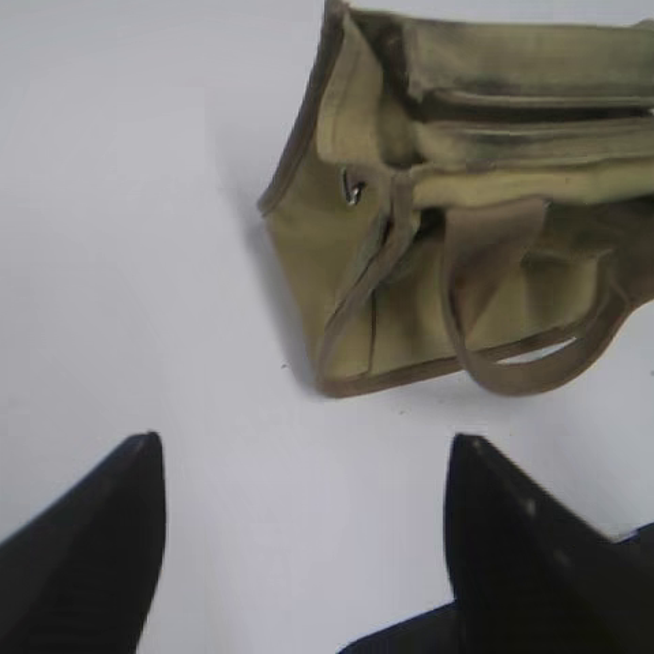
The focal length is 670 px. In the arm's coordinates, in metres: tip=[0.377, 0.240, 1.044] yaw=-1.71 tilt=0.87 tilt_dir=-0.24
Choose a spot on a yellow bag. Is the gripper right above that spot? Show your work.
Yellow bag: at (468, 258)
Going straight down, the gripper lands at: (237, 605)
Offset right in the image ≈ 0.075 m
Offset up in the image ≈ 0.114 m
Image right, in the arm's axes = (cos(yaw), sin(yaw)) = (cos(-1.71), sin(-1.71)) = (-0.139, -0.990)
Image up, in the arm's axes = (-sin(yaw), cos(yaw)) = (0.990, -0.139)
Move = offset right × image right + offset up × image up = 0.075 × (-0.139, -0.990) + 0.114 × (0.990, -0.139) = (0.102, -0.090) m
Target = tip + move = (0.377, 0.240) + (0.102, -0.090) = (0.479, 0.150) m
Length of the move = √(0.102² + (-0.090)²) = 0.136 m
Lined up (within 0.02 m)? 0.136 ≥ 0.02, so no
